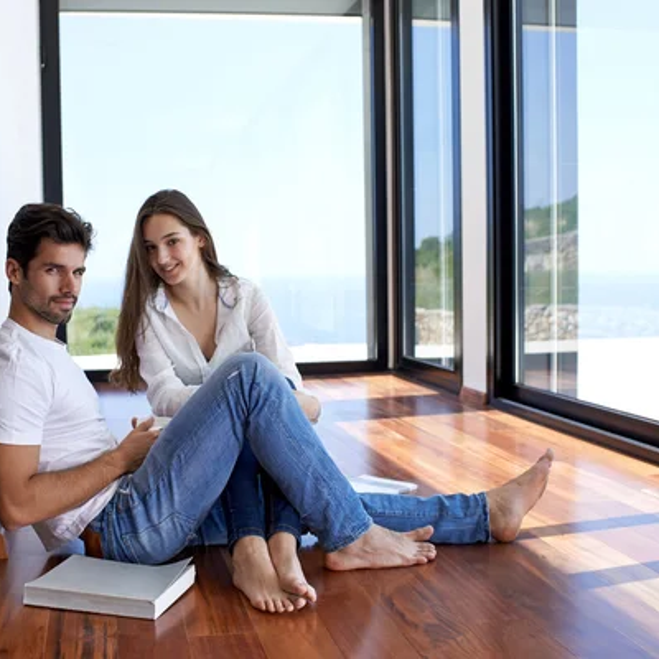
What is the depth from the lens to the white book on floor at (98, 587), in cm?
177.7
